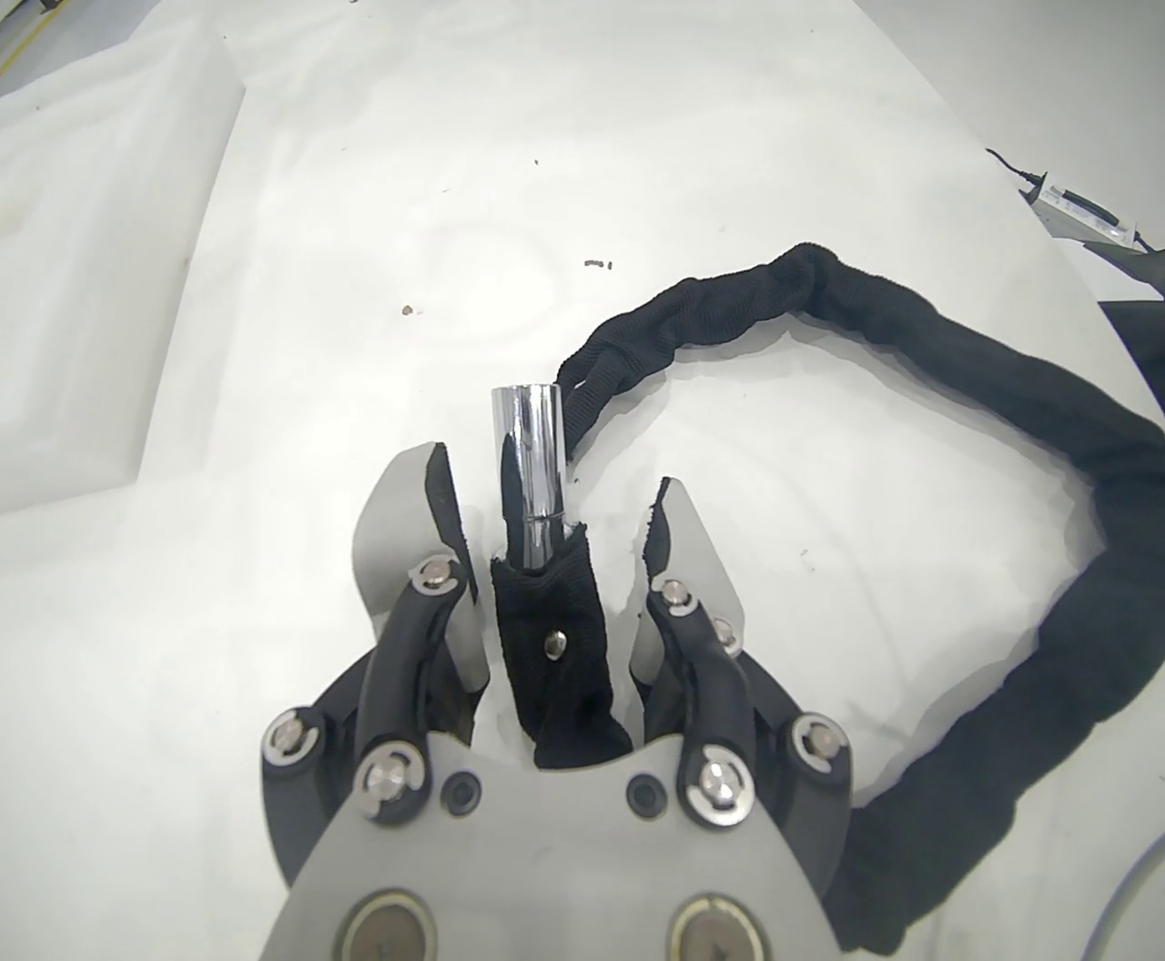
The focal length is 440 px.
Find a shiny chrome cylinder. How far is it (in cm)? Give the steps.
Pixel: (530, 456)
Edges: (525, 385), (541, 568)
Apparent size = sqrt((541 - 525)**2 + (568 - 385)**2) = 184 px
Real size ~ 4.7 cm
Depth = focal length * real size / apparent size = 440 * 4.7 / 184 = 11.2 cm
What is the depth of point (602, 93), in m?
0.230
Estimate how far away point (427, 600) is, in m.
0.083
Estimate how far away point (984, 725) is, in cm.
10.2
